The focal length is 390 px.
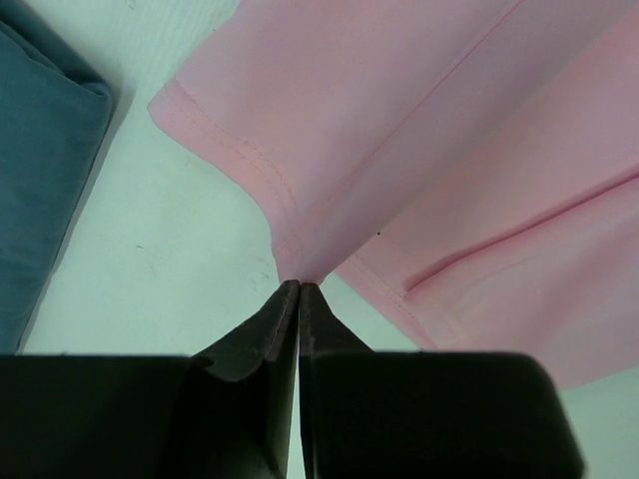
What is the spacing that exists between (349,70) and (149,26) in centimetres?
9.8

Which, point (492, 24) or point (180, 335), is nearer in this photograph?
point (492, 24)

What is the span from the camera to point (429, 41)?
0.156 metres

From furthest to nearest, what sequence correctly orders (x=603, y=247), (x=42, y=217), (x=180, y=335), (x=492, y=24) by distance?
1. (x=180, y=335)
2. (x=42, y=217)
3. (x=603, y=247)
4. (x=492, y=24)

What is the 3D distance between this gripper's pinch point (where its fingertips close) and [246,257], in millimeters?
88

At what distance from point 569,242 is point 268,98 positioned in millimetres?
158

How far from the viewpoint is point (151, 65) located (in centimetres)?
19.1

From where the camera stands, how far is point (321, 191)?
0.195 meters

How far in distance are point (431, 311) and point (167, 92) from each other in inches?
7.04

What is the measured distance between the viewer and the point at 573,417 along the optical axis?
0.226 m

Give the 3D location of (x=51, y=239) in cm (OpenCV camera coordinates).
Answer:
(-16.2, -0.4, 23.7)

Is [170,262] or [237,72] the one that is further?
[170,262]

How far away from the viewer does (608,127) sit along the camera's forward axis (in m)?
0.158

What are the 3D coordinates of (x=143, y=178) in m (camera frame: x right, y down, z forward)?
(-0.098, -0.039, 0.221)

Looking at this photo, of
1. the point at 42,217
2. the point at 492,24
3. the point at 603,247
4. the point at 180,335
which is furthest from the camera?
the point at 180,335

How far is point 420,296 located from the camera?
0.683 feet

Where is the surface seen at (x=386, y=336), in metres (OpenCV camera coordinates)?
(0.043, 0.054, 0.231)

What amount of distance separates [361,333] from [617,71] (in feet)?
0.566

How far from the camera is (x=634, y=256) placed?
17.4 centimetres

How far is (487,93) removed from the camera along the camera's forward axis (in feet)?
0.507

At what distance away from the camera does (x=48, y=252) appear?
245mm

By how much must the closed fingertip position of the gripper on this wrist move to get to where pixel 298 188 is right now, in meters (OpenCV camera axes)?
(-0.003, -0.046, 0.050)

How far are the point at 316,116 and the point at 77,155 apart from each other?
0.415ft

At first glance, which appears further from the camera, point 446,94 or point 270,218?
point 270,218

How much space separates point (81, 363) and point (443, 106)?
0.162 meters

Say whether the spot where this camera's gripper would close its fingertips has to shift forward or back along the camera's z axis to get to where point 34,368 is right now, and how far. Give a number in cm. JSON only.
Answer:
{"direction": "back", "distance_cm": 11.6}

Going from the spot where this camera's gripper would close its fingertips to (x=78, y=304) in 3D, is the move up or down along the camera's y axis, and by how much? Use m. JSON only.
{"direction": "down", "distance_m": 0.026}
